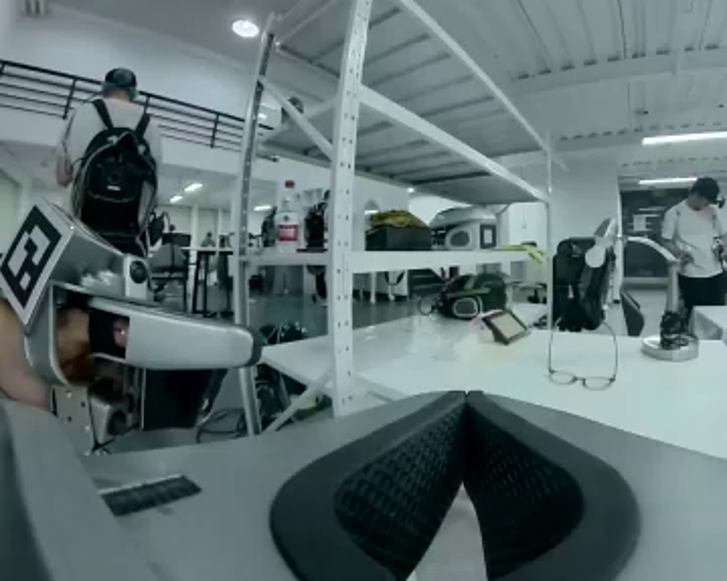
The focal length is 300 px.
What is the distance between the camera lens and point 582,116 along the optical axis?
9.513 ft

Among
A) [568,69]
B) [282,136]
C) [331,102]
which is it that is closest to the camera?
[331,102]

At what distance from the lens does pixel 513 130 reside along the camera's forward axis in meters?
1.64

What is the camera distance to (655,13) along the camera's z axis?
973 millimetres

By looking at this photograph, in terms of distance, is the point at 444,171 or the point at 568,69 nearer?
the point at 444,171

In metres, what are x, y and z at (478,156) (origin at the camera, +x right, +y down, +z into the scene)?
(0.454, -0.553, 1.115)

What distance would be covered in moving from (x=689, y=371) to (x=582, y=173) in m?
5.19

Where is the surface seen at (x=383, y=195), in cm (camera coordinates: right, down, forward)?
(26.3, -143.4, 454.8)

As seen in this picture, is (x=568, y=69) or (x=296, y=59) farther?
(x=568, y=69)

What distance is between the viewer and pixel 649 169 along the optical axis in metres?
3.40

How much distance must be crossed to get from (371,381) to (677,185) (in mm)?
6170

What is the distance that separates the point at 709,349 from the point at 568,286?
105.84 inches

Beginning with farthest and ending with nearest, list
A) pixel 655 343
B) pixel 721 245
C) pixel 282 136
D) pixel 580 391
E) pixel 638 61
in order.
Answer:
pixel 638 61
pixel 721 245
pixel 282 136
pixel 655 343
pixel 580 391

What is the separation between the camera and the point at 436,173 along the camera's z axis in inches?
57.99

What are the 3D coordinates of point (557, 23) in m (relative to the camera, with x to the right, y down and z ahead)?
(1.399, -2.153, 1.514)

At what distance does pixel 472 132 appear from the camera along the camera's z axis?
177.4cm

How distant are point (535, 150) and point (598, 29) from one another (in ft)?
4.17

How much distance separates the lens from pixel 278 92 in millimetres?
945

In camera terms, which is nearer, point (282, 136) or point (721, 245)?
point (282, 136)

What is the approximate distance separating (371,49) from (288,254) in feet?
2.88

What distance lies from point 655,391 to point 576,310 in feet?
7.84

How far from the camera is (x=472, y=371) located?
2.150 feet

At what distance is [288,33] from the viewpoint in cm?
98.9
